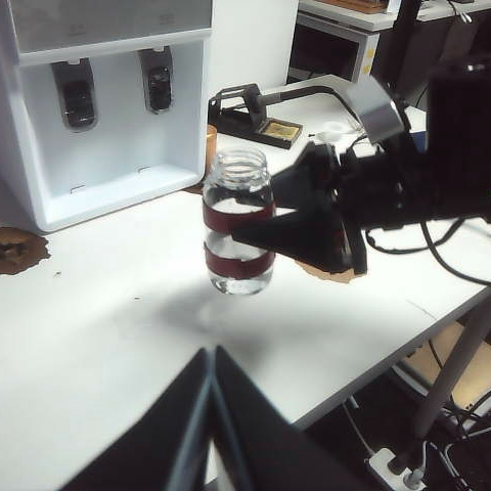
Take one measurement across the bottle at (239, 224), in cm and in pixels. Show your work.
True span ≈ 12.8 cm
Edge pixels: (236, 148), (242, 293)
Span in pixels = √((242 - 236)² + (293 - 148)²) = 145 px
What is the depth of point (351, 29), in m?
1.56
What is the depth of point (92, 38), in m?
0.47
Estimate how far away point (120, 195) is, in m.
0.63
